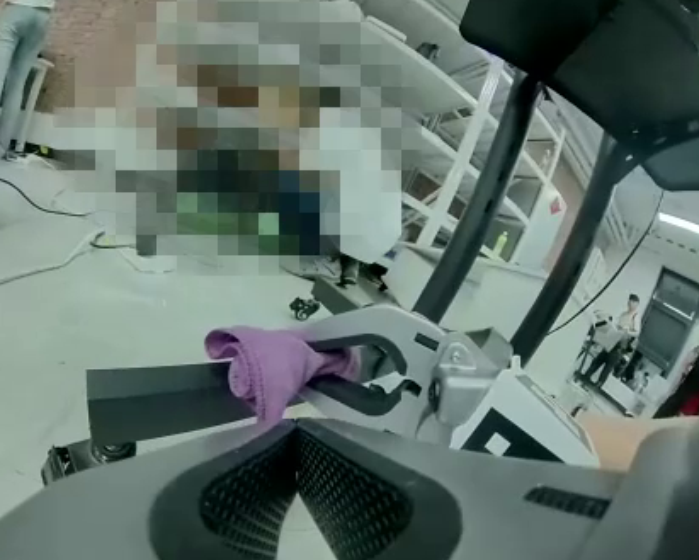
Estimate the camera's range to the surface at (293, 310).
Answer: 0.609 meters
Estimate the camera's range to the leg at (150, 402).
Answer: 0.109 meters
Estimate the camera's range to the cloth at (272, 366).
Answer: 0.140 meters
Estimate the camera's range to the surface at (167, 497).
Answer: 0.040 meters
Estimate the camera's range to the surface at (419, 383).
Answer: 0.158 meters
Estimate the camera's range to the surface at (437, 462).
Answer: 0.070 meters
